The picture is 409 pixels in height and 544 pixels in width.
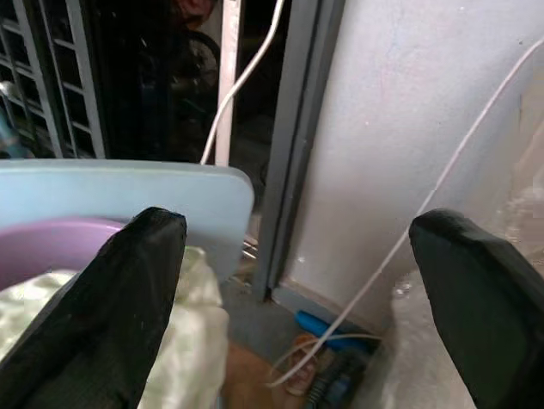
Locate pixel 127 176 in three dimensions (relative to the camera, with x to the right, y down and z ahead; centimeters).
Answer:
(-17.9, -3.4, 43.0)

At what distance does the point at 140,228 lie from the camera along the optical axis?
0.08 m

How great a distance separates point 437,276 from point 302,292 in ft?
3.04

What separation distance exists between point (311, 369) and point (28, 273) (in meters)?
0.71

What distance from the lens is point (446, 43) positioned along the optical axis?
570 mm

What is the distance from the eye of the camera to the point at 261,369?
0.90 metres

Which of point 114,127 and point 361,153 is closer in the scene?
point 361,153

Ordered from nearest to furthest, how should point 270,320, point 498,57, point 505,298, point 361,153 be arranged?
point 505,298 → point 498,57 → point 361,153 → point 270,320

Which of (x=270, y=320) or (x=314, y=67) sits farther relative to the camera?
(x=270, y=320)

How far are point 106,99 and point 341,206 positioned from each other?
0.81 meters

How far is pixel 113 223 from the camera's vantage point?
432mm

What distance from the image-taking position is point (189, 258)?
325 millimetres

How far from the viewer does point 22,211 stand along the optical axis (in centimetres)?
42.6

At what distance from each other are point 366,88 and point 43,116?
1133 millimetres

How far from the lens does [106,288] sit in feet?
0.20

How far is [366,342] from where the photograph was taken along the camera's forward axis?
3.022 ft

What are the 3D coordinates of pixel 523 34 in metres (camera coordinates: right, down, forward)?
(0.374, -0.253, 0.513)

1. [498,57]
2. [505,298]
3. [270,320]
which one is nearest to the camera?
[505,298]

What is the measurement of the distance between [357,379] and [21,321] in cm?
78.8

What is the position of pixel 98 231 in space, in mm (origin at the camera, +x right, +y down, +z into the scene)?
(-214, 33, 428)

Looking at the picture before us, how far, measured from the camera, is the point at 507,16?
51.2cm

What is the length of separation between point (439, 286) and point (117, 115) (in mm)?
1250

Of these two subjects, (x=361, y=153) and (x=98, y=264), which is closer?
(x=98, y=264)
